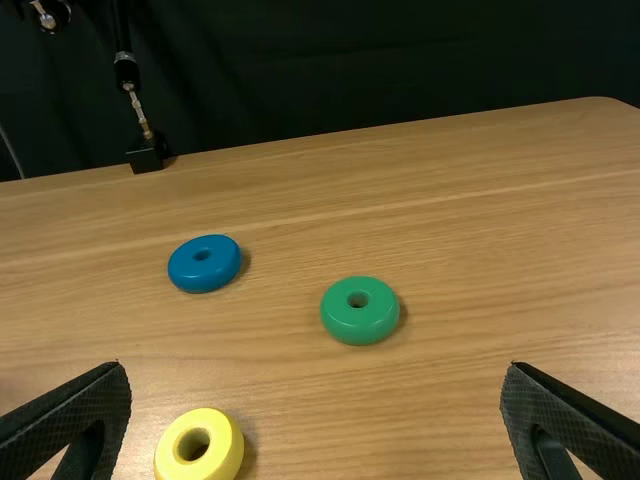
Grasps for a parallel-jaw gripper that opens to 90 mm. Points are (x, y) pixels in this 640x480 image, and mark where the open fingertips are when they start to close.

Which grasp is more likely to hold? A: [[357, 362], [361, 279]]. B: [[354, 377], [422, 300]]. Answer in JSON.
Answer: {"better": "A", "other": "slips"}

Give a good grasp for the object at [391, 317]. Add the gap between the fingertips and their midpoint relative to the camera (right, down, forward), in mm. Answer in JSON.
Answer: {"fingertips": [[307, 320], [413, 313]], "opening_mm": 79, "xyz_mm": [34, 56, 291]}

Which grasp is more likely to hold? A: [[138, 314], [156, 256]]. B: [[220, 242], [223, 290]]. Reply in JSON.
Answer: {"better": "B", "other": "misses"}

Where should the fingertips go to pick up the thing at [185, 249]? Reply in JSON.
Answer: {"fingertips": [[159, 285], [251, 251]]}

